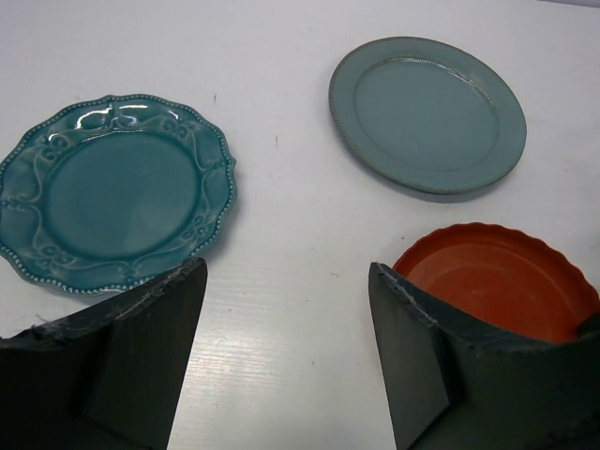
- Camera distance of the surface at (597, 248)? I need it in mm.
- About 361mm.
- What depth would a depth sensor at the camera report for the surface at (224, 423)? I need it in mm.
- Maybe 265mm.
- Camera-wise, the surface at (35, 277) or the surface at (311, 141), which is closer?
- It's the surface at (35, 277).
- The surface at (342, 164) — depth? I need it in mm.
- Roughly 375mm from the viewpoint.
- At what distance from the camera does the surface at (368, 118) appear? I need it in mm.
- Somewhere near 394mm.
- What's the z-distance of the surface at (51, 38) from the camera? I need it in mm.
- That's 413mm.
- What is the true 3D distance from the surface at (224, 423) to the surface at (311, 141)? I need it in mm.
- approx 269mm
